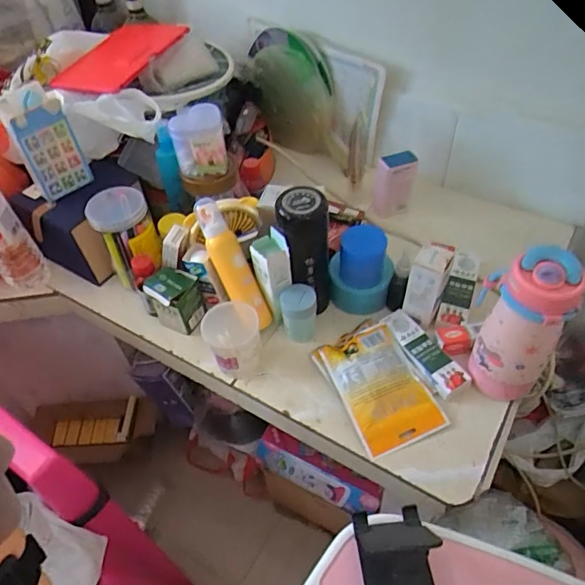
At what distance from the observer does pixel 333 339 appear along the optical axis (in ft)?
2.27

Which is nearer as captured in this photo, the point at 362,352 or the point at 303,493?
the point at 362,352

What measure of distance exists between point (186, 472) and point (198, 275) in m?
0.68

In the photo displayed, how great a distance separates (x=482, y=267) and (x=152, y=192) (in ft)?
1.86

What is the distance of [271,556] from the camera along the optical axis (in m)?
1.05

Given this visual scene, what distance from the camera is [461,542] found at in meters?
0.47

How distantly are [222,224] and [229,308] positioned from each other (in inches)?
4.58

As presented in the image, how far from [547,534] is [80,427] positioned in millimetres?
977

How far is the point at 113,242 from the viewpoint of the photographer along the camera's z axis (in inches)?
27.66

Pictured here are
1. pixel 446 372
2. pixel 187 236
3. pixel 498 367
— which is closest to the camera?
pixel 498 367

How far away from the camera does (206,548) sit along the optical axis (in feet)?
3.54

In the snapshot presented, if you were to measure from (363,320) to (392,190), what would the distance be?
255 mm

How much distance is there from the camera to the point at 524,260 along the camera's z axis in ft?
1.67

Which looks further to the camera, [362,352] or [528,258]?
[362,352]

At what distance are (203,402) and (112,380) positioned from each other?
0.27 metres

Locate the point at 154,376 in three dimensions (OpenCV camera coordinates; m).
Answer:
(-0.292, 0.178, 1.009)

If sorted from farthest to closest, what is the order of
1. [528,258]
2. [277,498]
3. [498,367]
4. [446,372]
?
[277,498], [446,372], [498,367], [528,258]

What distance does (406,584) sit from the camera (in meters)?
0.41

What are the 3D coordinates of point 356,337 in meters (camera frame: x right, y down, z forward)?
(0.089, 0.063, 0.670)

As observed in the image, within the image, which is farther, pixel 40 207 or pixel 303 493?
pixel 303 493

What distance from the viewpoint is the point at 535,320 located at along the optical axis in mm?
497

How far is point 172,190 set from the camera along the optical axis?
0.83 meters

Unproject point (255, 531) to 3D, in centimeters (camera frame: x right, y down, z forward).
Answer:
(-8.5, 54.4, 108.3)
